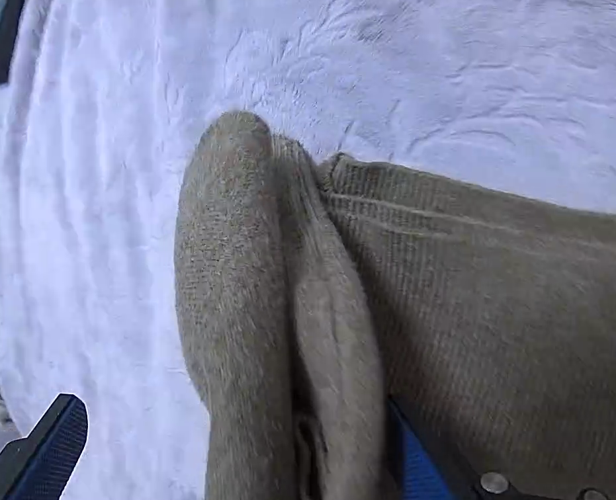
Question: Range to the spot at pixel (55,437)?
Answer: about 6.4 centimetres

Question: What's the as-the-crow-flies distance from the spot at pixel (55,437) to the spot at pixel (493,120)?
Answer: about 12.8 centimetres

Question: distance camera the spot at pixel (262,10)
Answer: about 13.9 centimetres

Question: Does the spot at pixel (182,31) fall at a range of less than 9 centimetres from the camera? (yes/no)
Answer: no

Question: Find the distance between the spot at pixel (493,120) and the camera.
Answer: about 9.6 centimetres

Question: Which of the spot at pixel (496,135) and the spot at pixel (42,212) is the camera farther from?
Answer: the spot at pixel (42,212)

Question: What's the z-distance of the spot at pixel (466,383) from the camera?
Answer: about 8.6 centimetres

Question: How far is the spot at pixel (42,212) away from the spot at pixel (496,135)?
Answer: about 35.4 centimetres

